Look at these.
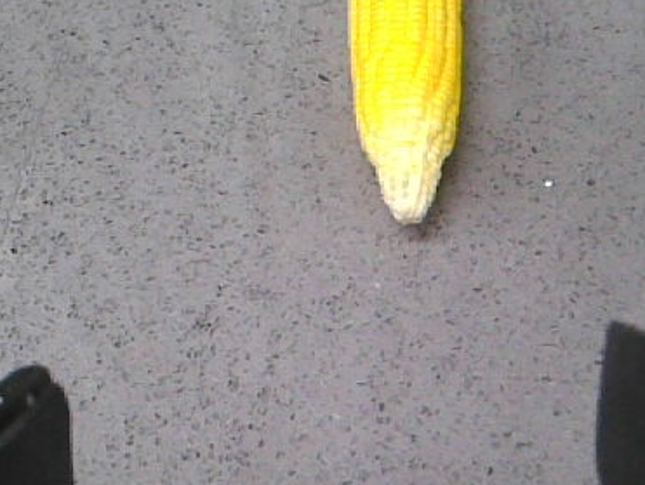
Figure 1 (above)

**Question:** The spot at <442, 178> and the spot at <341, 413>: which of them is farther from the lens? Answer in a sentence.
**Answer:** I think the spot at <442, 178>.

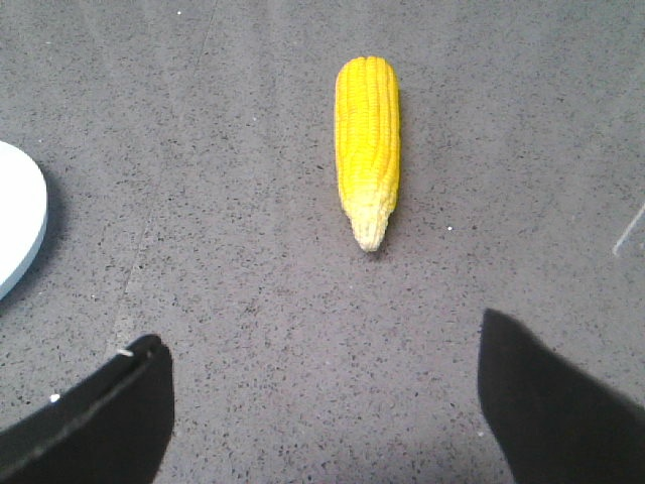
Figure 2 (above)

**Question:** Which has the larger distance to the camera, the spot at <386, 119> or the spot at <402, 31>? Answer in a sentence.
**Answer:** I think the spot at <402, 31>.

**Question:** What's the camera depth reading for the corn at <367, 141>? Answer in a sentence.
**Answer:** I'd say 0.346 metres.

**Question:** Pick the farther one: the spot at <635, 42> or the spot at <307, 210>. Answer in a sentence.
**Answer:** The more distant is the spot at <635, 42>.

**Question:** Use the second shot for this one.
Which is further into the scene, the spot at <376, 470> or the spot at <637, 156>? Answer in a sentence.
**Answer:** The spot at <637, 156> lies farther out.

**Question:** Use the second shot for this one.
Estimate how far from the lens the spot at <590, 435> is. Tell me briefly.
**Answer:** 0.073 metres or so.

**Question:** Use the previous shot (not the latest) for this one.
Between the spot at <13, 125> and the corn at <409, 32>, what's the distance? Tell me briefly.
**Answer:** Somewhere around 0.176 metres.

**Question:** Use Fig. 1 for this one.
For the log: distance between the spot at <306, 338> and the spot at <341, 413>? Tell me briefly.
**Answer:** Straight line: 0.031 metres.

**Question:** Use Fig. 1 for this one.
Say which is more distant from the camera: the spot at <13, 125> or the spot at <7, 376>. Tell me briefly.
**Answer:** Probably the spot at <13, 125>.

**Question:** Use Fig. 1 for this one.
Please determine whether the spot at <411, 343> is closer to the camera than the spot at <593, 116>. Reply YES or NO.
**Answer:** YES.

